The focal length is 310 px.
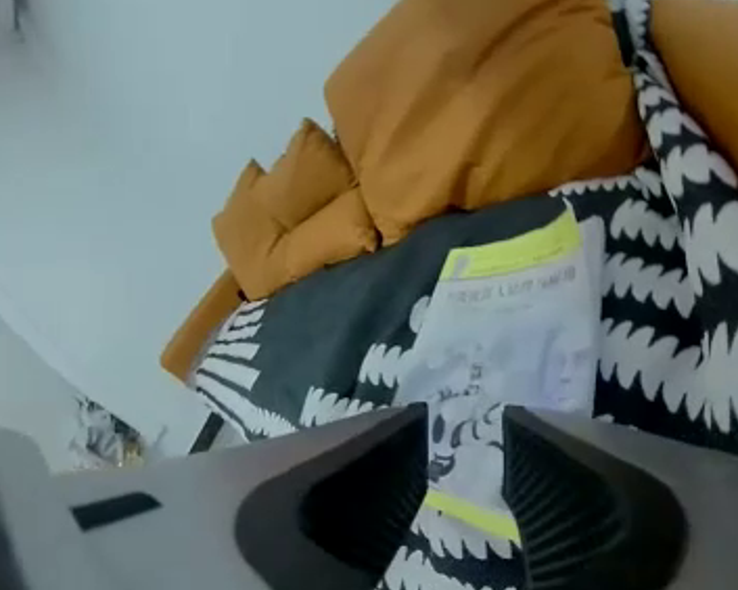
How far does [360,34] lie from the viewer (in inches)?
21.78

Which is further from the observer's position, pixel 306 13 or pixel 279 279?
pixel 279 279

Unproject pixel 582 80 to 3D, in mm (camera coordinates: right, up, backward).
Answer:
(220, 235, -241)

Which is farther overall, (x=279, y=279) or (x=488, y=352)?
(x=279, y=279)

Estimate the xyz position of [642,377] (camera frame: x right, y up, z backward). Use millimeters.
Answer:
(171, -61, -153)

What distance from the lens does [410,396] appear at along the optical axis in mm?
290

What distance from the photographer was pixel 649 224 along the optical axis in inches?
7.91

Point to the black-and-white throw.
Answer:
[711, 339]

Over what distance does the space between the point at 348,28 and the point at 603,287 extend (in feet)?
2.326

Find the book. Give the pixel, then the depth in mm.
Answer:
(511, 331), 246 mm

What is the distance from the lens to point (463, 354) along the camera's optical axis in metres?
0.272

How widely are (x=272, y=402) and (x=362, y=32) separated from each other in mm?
750

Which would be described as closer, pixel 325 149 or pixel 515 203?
pixel 515 203

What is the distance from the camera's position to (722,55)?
97 mm

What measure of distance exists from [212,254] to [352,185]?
1.142 meters

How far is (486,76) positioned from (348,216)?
1.422ft

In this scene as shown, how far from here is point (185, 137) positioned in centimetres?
115.2

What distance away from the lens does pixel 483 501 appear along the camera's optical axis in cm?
17.9

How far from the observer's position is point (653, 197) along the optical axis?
0.685 feet
